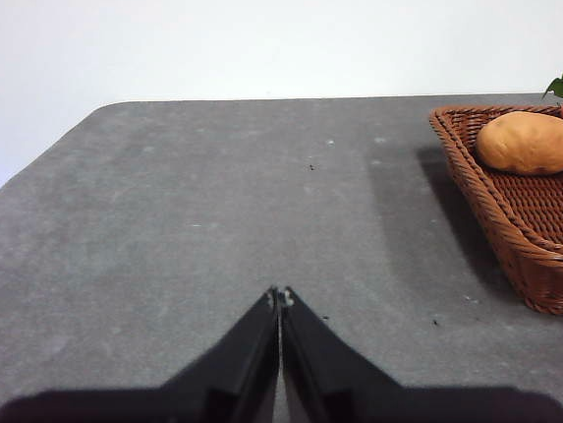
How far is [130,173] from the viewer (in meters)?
0.51

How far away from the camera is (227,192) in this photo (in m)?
0.47

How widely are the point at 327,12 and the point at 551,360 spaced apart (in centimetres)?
57.6

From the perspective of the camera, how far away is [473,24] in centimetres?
69.2

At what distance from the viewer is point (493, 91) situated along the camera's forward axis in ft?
2.46

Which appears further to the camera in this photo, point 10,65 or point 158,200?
point 10,65

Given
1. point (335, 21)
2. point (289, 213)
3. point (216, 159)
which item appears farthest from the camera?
point (335, 21)

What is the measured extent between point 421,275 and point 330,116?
14.90 inches

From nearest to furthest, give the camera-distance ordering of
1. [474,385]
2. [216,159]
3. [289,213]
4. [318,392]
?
[318,392] < [474,385] < [289,213] < [216,159]

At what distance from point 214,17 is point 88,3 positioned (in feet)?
0.62

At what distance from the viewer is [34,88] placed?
28.82 inches

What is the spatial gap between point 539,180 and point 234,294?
1.081 ft

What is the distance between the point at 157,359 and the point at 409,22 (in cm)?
62.5

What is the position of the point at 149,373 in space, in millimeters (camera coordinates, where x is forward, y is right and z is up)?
(269, -79, -97)

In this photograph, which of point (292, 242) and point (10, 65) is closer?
point (292, 242)

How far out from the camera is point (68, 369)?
273mm

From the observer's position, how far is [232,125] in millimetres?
645

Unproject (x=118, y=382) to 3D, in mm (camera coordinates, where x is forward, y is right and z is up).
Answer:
(264, -96, -101)

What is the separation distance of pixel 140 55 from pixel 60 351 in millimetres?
552

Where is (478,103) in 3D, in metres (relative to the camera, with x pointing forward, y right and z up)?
(0.702, 0.308, 0.168)

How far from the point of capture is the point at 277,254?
0.37 meters

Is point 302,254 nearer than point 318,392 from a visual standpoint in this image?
No

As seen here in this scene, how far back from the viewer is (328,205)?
1.444 ft
